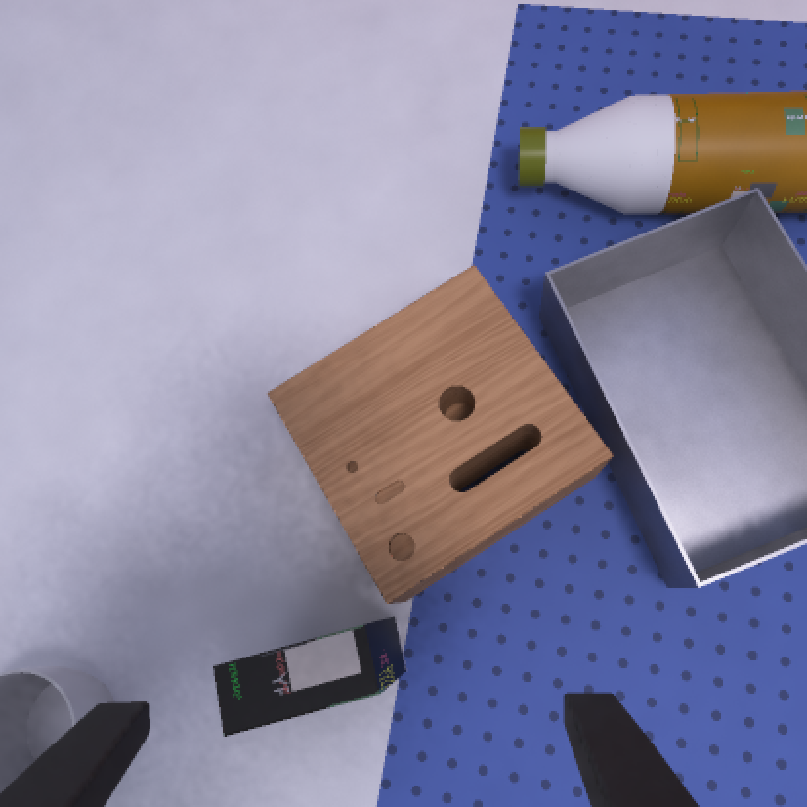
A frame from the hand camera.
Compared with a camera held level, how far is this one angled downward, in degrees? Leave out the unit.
74

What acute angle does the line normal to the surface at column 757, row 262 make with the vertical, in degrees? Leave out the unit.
90

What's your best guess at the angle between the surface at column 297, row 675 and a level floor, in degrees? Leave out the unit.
0

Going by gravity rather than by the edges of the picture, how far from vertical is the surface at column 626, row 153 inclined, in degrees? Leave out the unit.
52

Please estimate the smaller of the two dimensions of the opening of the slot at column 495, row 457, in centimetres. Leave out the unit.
1

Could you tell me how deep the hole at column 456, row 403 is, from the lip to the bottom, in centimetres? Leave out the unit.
3

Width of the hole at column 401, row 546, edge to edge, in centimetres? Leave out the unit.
1

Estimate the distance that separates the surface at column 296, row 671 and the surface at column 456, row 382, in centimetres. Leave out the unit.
13

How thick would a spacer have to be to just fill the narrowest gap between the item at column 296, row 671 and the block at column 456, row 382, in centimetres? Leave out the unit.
1

